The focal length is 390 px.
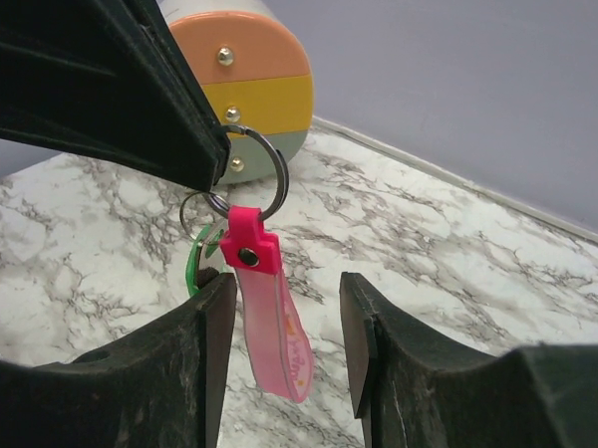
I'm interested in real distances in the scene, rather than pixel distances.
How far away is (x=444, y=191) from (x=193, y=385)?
1.977ft

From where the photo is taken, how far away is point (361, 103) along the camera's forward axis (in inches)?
28.85

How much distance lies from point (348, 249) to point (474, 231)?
190 mm

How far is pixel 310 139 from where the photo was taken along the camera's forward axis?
73.9 cm

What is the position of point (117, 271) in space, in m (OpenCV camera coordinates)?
(-0.229, 0.060, 0.495)

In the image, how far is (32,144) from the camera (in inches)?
4.23

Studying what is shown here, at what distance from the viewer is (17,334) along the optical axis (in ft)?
1.401

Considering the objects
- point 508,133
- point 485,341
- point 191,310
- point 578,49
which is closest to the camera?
point 191,310

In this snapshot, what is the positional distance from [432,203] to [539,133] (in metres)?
0.177

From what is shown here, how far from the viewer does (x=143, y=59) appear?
0.321 ft

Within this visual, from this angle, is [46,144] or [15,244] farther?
[15,244]

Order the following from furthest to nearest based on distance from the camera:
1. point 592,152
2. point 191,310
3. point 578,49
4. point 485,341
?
point 592,152 → point 578,49 → point 485,341 → point 191,310

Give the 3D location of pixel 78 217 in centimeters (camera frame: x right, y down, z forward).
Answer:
(-31.9, -0.9, 57.0)

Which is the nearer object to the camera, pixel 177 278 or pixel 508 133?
pixel 177 278

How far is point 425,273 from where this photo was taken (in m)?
0.498

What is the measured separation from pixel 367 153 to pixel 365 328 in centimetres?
64.3

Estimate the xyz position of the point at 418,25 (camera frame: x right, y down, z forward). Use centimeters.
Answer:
(18.0, -29.9, 58.9)

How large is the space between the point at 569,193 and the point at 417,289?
296 millimetres

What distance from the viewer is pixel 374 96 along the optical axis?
70.5 cm

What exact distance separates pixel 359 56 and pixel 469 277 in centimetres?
42.2

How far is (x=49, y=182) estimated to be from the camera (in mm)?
632

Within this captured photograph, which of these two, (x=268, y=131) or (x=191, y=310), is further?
(x=268, y=131)

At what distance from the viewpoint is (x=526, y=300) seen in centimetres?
46.6
